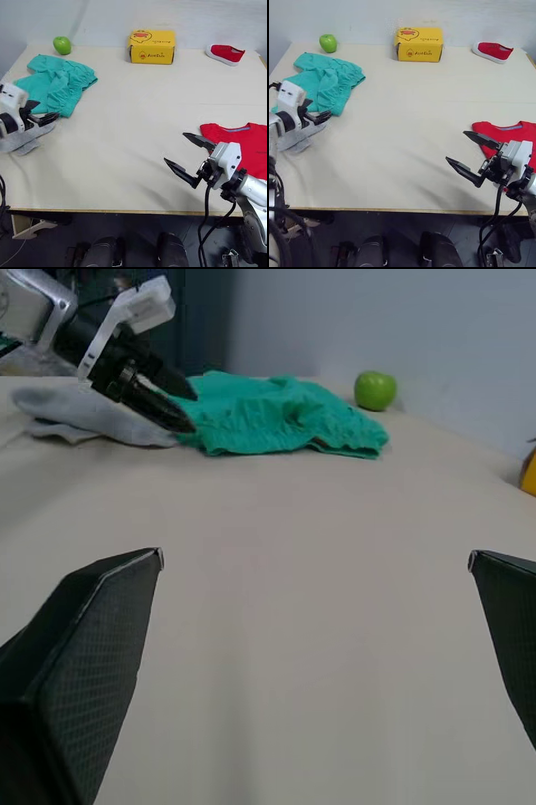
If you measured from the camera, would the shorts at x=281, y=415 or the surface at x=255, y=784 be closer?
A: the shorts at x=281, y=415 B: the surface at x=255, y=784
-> B: the surface at x=255, y=784
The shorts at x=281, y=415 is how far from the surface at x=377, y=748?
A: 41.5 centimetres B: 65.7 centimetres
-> A: 41.5 centimetres
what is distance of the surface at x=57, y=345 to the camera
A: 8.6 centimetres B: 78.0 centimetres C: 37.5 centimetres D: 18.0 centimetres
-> C: 37.5 centimetres
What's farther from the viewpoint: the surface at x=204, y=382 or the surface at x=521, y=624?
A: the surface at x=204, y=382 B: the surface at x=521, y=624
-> A: the surface at x=204, y=382
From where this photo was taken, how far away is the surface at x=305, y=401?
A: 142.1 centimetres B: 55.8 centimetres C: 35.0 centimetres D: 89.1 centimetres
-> B: 55.8 centimetres
